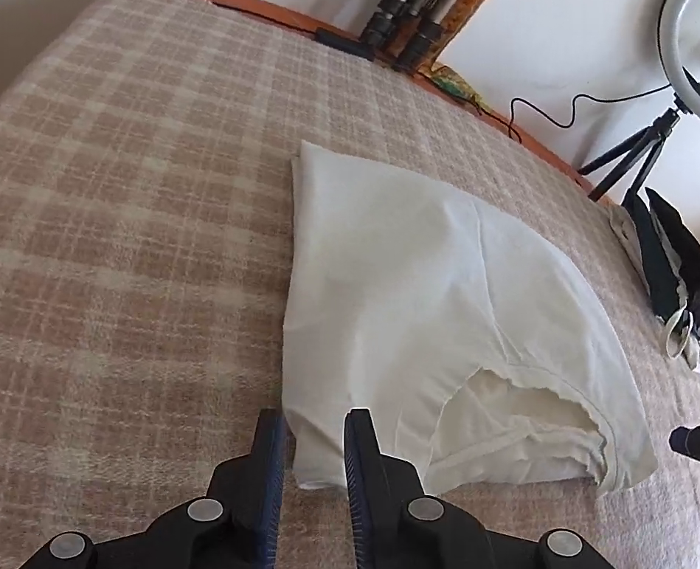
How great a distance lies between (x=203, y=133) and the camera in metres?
0.241

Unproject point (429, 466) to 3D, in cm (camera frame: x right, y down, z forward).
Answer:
(3.2, 7.1, 16.8)

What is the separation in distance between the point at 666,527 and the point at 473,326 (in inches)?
10.05

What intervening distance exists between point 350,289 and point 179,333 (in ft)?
0.243

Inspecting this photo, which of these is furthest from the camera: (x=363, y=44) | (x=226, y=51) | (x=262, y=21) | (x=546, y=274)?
(x=363, y=44)

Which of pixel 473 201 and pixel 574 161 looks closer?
pixel 473 201

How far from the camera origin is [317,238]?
0.206 meters

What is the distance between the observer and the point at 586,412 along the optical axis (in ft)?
0.709

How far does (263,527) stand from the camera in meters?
0.075

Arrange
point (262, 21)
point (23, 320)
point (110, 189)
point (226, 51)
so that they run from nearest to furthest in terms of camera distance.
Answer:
point (23, 320) < point (110, 189) < point (226, 51) < point (262, 21)

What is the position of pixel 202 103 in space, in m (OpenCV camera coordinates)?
(-0.090, -0.114, 0.257)

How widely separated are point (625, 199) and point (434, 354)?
0.520 m

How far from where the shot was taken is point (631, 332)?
0.400 meters

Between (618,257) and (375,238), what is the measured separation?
0.436 m

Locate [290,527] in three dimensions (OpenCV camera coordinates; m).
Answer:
(-0.020, 0.085, 0.143)

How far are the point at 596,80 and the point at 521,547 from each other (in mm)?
658

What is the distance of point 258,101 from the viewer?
0.940 feet

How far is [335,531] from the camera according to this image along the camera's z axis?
0.149 metres

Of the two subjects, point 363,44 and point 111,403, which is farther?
point 363,44

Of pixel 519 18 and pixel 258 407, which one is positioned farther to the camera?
pixel 519 18

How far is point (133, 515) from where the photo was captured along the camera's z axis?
11.9cm

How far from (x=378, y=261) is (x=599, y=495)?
20.0 cm

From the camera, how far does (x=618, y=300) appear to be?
1.391 feet
